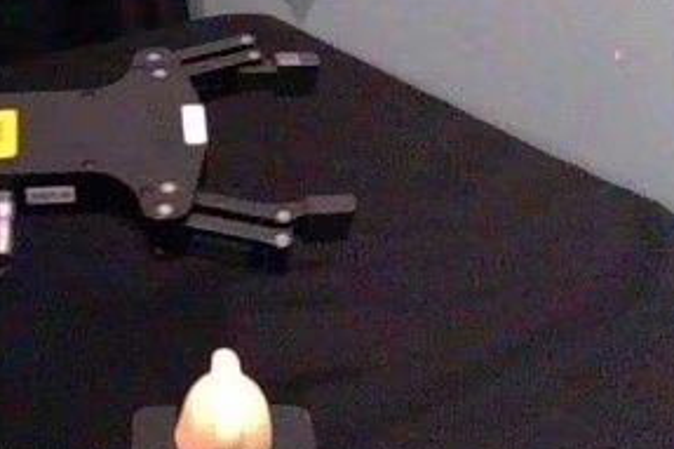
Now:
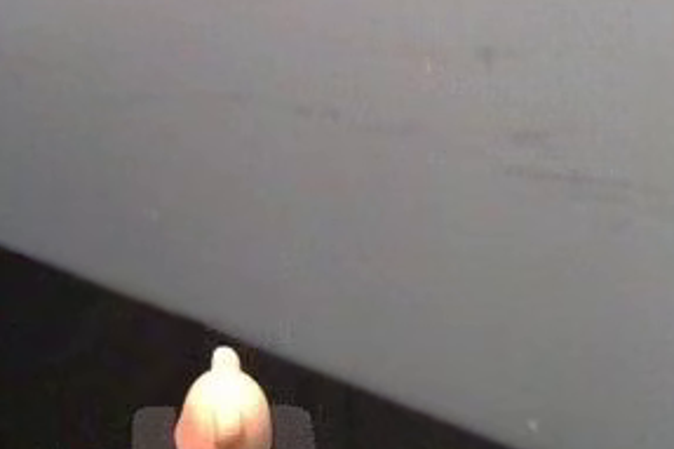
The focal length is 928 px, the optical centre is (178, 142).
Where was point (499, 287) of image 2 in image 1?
out of view
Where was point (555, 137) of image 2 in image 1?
out of view
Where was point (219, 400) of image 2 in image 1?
moved
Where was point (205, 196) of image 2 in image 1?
out of view
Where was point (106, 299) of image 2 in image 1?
[516, 150]
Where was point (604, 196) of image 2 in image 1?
out of view
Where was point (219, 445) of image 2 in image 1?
moved
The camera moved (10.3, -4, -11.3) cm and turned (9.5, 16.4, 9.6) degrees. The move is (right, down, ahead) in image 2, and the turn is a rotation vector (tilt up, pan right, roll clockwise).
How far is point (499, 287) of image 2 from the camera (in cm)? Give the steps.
In image 1: out of view, so can't triangulate
Estimated depth ≈ 47.7 cm
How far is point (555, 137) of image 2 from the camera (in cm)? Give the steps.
In image 1: out of view, so can't triangulate
Estimated depth ≈ 42.9 cm
